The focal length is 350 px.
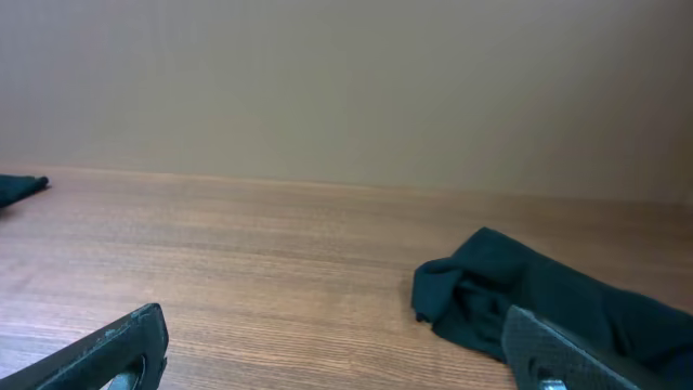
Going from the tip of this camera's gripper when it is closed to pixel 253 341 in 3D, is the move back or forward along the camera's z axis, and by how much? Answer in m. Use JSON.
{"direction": "forward", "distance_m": 0.220}

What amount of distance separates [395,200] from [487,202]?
0.153 metres

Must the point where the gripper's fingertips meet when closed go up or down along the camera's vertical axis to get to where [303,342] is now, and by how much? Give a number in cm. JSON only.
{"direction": "down", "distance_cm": 10.0}

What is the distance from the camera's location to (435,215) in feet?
1.760

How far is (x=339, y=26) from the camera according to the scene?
0.515m

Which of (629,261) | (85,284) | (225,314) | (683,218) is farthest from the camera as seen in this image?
(683,218)

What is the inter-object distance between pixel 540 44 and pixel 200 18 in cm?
50.3

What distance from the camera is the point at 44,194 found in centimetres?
57.0

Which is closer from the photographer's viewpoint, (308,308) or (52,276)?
(308,308)

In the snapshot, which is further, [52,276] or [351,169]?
[351,169]

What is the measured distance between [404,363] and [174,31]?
0.562 meters

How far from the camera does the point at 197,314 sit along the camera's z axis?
34.3 cm

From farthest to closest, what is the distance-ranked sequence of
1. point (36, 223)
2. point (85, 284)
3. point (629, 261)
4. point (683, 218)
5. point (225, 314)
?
point (683, 218) → point (36, 223) → point (629, 261) → point (85, 284) → point (225, 314)

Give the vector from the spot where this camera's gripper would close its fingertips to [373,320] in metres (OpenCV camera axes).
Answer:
(0.029, 0.088, 0.247)

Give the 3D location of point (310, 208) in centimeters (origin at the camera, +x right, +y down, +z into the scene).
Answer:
(-5.1, 2.3, 54.6)

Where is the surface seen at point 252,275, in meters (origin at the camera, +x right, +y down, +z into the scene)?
(-0.102, 0.093, 0.397)

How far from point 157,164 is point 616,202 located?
81.9 cm

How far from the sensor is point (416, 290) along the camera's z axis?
0.350 m

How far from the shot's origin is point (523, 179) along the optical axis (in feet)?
1.954

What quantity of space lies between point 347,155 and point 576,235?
0.366 m

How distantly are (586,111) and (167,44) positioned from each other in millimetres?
662

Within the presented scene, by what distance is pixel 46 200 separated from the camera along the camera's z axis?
21.69 inches

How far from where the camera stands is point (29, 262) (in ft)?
1.344

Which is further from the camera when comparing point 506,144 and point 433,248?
point 506,144

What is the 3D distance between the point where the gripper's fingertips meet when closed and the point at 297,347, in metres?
0.242

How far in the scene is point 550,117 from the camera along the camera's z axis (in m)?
0.544

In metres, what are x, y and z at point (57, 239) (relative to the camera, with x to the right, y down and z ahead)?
(-0.371, 0.060, 0.452)
